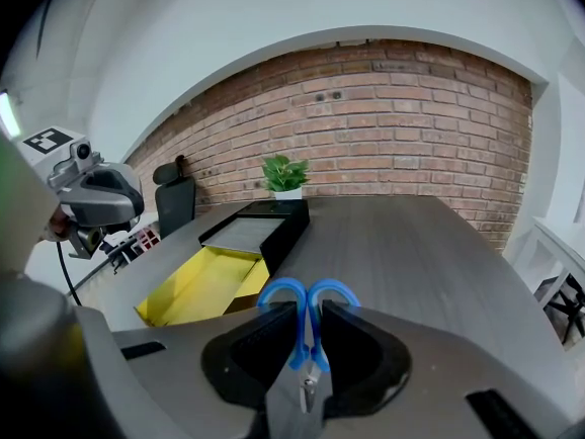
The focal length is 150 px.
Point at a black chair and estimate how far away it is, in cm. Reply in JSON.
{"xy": [175, 204], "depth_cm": 84.2}
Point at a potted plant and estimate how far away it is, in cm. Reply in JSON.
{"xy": [285, 177], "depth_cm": 50.1}
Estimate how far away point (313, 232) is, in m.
0.45
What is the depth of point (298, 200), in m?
0.46
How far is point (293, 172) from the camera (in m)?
0.49
